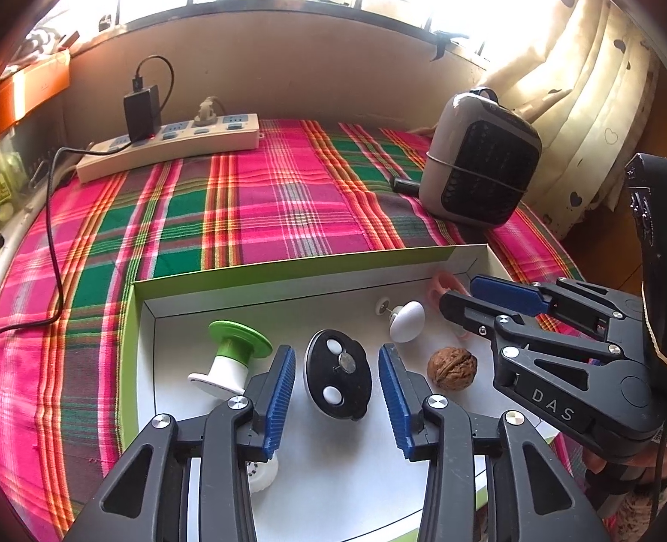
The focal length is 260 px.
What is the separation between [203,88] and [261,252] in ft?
1.17

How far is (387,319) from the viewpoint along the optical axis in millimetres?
160

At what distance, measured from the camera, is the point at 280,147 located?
294mm

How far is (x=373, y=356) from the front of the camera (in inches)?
5.63

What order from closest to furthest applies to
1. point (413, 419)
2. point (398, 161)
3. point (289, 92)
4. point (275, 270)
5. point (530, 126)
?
1. point (413, 419)
2. point (275, 270)
3. point (530, 126)
4. point (398, 161)
5. point (289, 92)

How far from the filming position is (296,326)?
146 mm

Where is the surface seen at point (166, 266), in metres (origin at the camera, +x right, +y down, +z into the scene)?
(-0.114, -0.004, 0.156)

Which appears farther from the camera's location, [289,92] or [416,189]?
[289,92]

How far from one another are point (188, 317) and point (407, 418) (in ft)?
0.42

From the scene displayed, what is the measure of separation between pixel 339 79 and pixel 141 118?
31.4cm

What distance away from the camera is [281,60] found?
1.049 ft

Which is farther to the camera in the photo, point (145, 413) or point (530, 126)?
point (530, 126)

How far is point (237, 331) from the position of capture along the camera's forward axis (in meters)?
0.11

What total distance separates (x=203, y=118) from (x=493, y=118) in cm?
31.2

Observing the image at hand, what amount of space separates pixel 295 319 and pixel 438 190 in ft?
0.56

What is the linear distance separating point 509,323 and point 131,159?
37.8cm

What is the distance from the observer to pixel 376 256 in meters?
0.15

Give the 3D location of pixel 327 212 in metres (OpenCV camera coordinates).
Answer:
(-0.005, -0.050, 0.220)

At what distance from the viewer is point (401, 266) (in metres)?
0.17

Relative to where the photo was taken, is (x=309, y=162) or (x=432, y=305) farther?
(x=309, y=162)

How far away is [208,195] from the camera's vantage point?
21.1 centimetres

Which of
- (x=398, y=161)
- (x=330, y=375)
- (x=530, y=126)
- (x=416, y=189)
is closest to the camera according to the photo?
(x=330, y=375)

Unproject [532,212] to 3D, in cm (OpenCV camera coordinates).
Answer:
(34.1, -10.5, 35.2)
